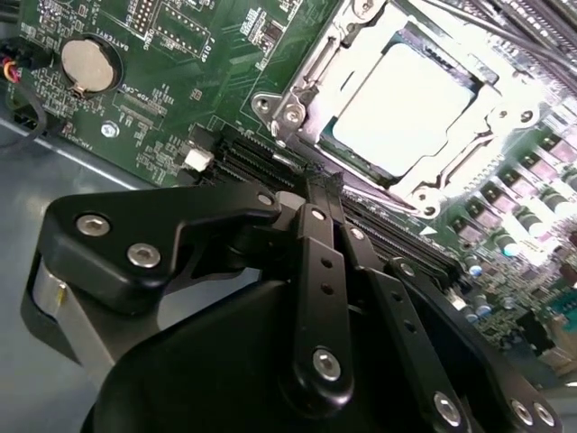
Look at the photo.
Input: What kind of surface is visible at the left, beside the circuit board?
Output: A smooth grey surface
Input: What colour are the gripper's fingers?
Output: The gripper's fingers are mostly black.
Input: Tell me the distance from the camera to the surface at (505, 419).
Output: 7.4 centimeters
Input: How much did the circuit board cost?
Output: I can't tell the circuit board's price from the photo.
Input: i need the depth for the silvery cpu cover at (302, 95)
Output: 14.1 centimeters
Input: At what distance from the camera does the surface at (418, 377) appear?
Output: 6.8 centimeters
